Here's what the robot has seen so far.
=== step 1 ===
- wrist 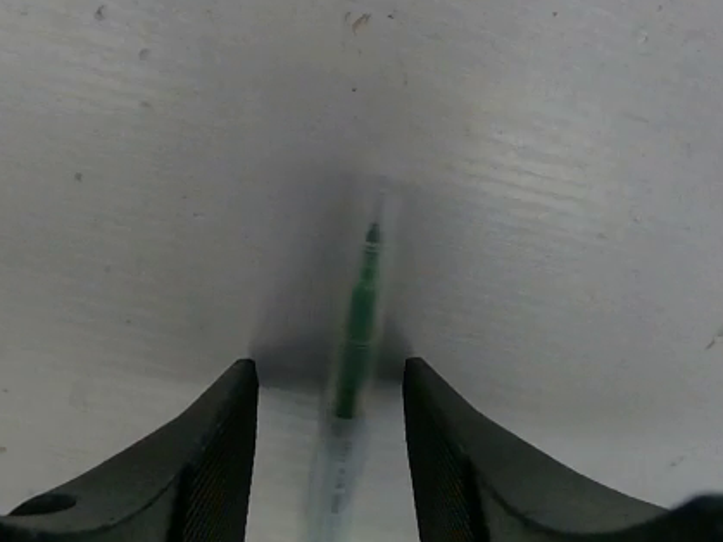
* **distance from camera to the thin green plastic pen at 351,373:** 15 centimetres.
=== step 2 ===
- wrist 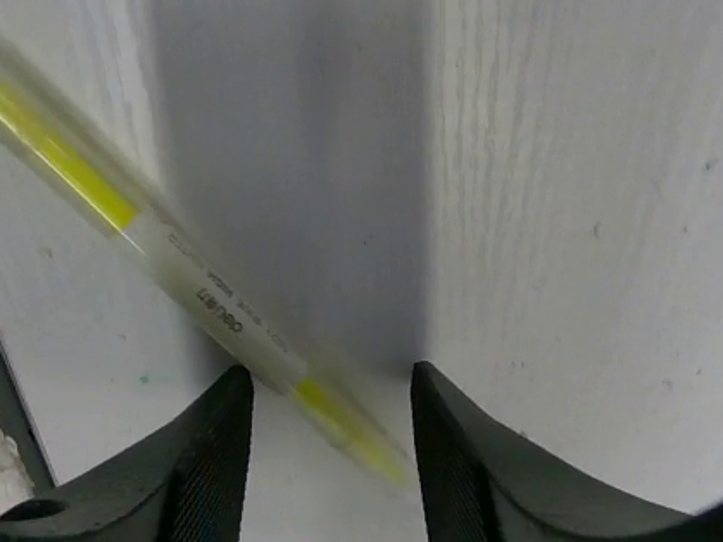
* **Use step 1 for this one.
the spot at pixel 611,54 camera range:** 11 centimetres.
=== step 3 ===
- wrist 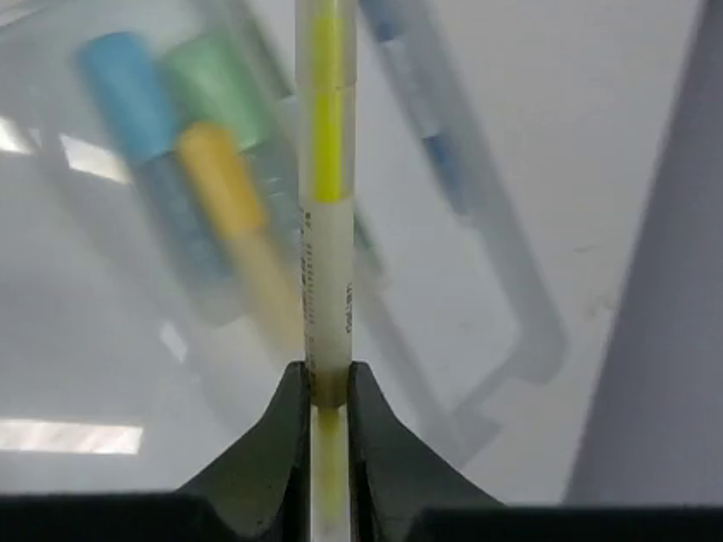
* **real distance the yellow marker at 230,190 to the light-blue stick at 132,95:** 5 centimetres.
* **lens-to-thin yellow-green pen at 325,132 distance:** 11 centimetres.
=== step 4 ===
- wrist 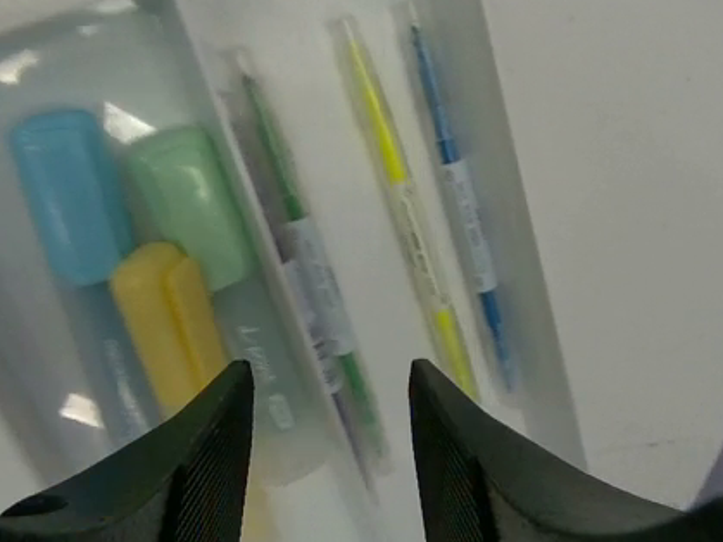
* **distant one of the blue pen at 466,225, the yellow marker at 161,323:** The blue pen.
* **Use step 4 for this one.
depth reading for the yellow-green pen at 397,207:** 23 centimetres.
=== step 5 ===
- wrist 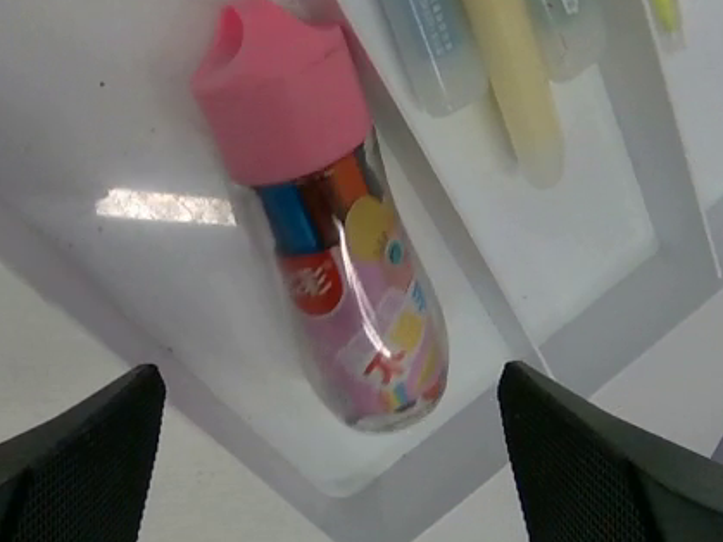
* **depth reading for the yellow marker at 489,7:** 19 centimetres.
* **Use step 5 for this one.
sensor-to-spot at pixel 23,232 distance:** 19 centimetres.
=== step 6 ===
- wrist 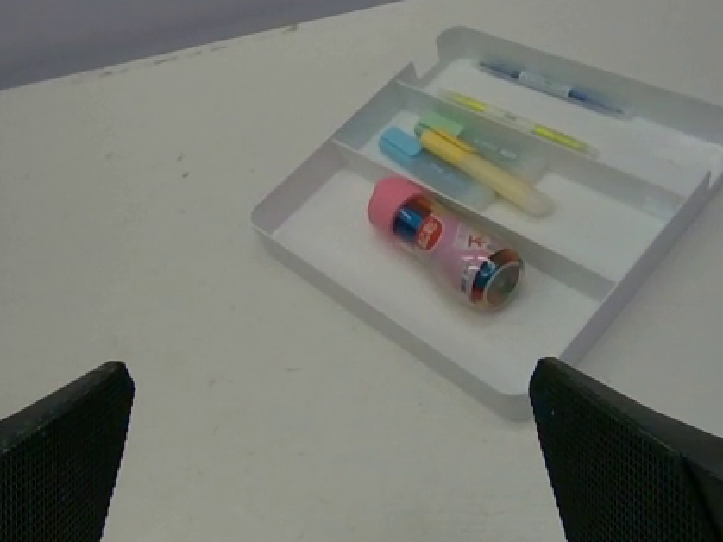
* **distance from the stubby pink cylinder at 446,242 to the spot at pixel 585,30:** 28 centimetres.
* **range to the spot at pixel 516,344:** 44 centimetres.
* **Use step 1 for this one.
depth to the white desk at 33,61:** 11 centimetres.
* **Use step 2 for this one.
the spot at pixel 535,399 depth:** 16 centimetres.
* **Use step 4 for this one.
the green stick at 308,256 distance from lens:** 22 centimetres.
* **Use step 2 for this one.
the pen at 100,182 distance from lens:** 12 centimetres.
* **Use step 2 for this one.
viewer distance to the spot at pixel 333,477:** 17 centimetres.
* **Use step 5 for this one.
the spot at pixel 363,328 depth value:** 20 centimetres.
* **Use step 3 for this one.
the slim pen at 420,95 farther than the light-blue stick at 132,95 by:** 7 centimetres.
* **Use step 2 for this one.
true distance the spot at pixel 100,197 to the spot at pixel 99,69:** 2 centimetres.
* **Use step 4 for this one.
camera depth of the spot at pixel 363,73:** 21 centimetres.
